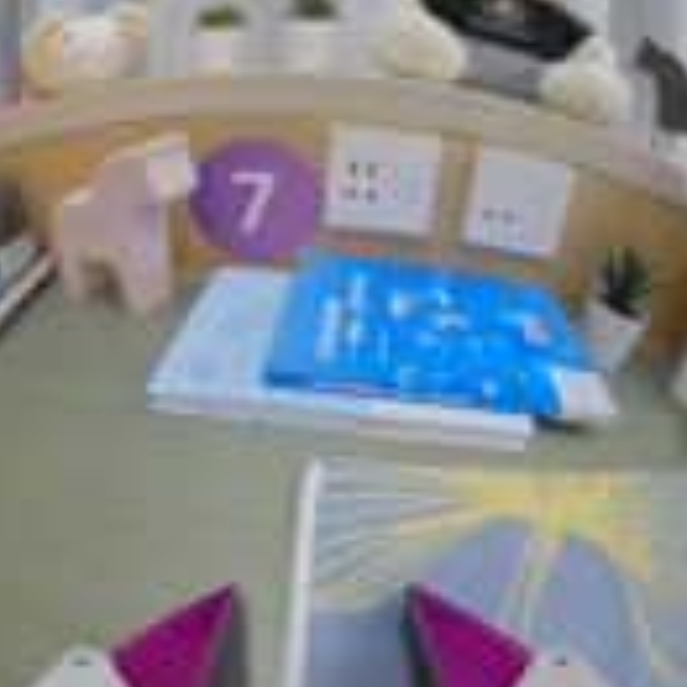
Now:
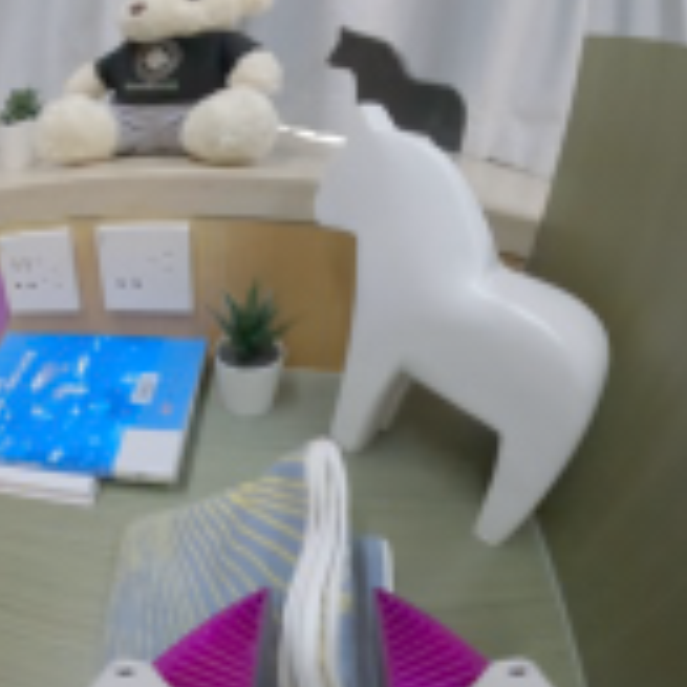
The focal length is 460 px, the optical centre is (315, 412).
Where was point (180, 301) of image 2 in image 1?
[546, 246]
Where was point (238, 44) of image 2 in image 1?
[571, 20]
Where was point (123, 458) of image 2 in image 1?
[565, 398]
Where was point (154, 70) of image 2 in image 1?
[503, 16]
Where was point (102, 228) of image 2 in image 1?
[483, 149]
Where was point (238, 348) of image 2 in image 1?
[614, 301]
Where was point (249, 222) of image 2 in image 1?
[618, 184]
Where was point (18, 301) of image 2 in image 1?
[341, 213]
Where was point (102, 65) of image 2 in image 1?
out of view
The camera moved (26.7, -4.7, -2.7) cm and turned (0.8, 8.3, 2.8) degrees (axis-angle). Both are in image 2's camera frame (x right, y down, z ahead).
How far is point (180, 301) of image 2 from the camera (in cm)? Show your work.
In image 1: (546, 246)
Lens distortion: too large to triangulate
Depth by eye ≈ 40.4 cm
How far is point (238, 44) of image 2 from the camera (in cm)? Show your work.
In image 1: (571, 20)
Lens distortion: too large to triangulate
Depth by eye ≈ 31.6 cm
